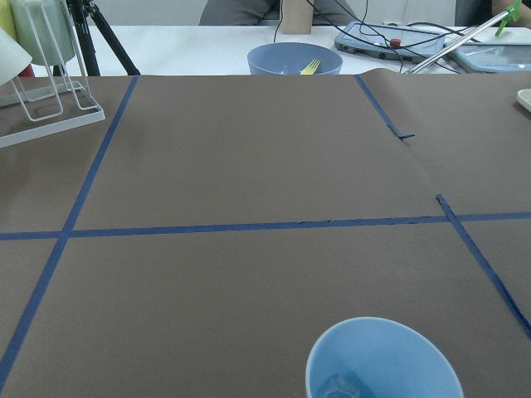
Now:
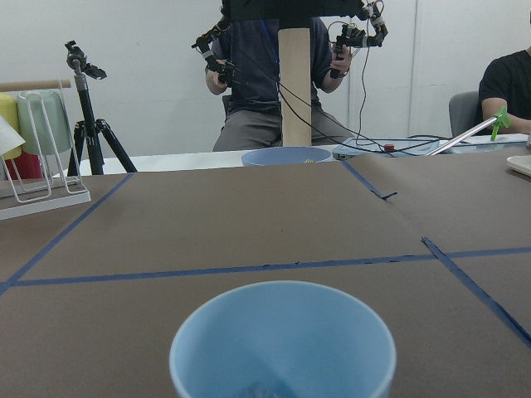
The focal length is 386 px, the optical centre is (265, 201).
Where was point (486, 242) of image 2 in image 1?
[492, 203]
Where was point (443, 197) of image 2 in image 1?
[456, 141]
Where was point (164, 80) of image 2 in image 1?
out of view
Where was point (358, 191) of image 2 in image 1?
[375, 126]
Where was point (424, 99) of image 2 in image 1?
out of view
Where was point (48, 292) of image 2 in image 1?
[103, 242]
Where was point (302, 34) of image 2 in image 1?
out of view
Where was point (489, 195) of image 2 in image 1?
[498, 140]
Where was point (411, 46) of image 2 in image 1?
out of view
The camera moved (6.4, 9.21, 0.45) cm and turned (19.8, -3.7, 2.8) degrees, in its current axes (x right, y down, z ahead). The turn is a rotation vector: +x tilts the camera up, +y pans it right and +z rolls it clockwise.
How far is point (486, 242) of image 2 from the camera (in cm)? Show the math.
Match in image 1: (492, 203)
Lens distortion: small
With the camera's turn undone = (492, 203) rotated by (-19.8, 3.7, -2.8) degrees = (546, 332)
Parallax in y = 332 - 242 = 90 px
Pixels from centre = 332 - 201 = 131 px
Depth = (focal length · move down - pixels from centre · move ahead) / parallax = (386 · 9.21 - 131 · 0.45) / 90 = (3555.06 - 58.95) / 90 = 3496.11 / 90 = 38.8 cm
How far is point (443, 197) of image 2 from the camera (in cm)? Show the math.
Match in image 1: (456, 141)
Lens distortion: small
With the camera's turn undone = (456, 141) rotated by (-19.8, 3.7, -2.8) degrees = (489, 266)
Parallax in y = 266 - 197 = 69 px
Pixels from centre = 266 - 201 = 65 px
Depth = (focal length · move down - pixels from centre · move ahead) / parallax = (386 · 9.21 - 65 · 0.45) / 69 = (3555.06 - 29.25) / 69 = 3525.81 / 69 = 51.1 cm
